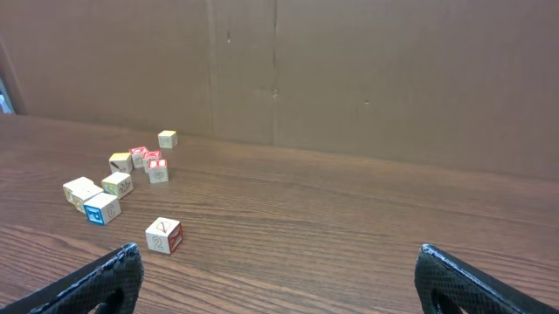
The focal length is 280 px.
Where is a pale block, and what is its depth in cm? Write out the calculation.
Position in the image: (163, 232)
Endpoints: (145, 231), (181, 239)
Apparent span = √((181 − 145)² + (239 − 231)²) = 37 px
Real span ≈ 4.4 cm
Distance from the camera = focal length × real span / apparent span = 280 × 4.4 / 37 = 33.3 cm
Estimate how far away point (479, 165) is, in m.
0.55
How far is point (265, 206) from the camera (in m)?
0.44
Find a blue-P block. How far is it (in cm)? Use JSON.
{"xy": [93, 214], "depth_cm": 38.2}
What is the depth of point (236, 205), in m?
0.44
